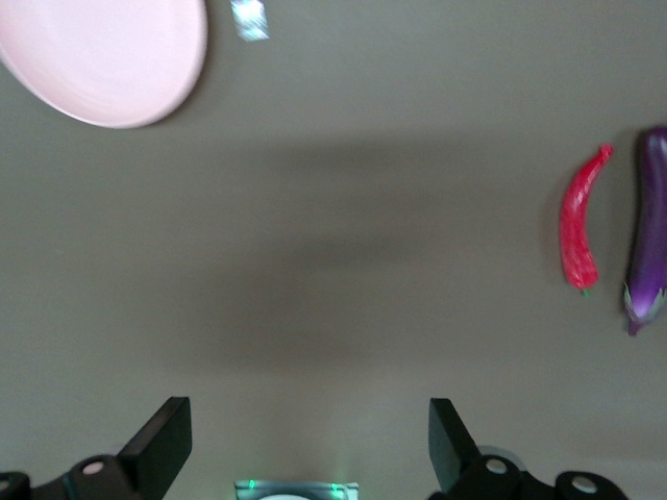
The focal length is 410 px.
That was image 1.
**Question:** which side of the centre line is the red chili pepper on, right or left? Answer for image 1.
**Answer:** Right.

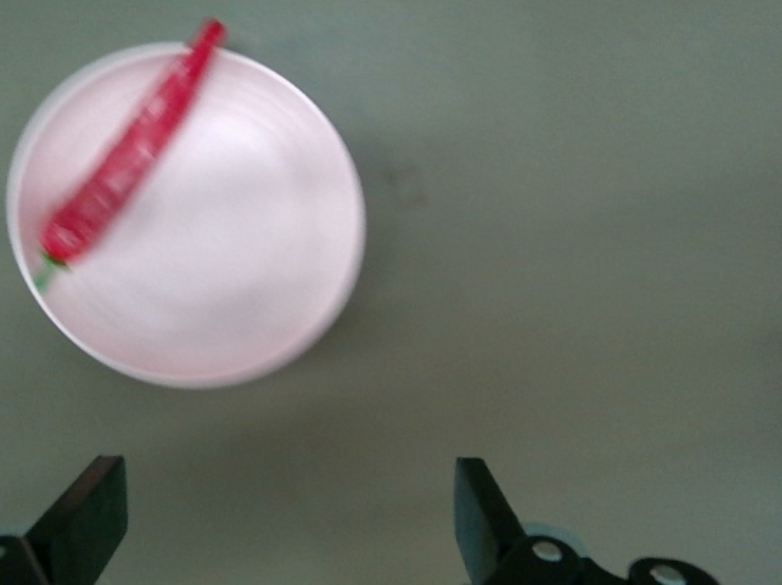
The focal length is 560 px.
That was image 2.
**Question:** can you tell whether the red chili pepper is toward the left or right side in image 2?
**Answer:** Left.

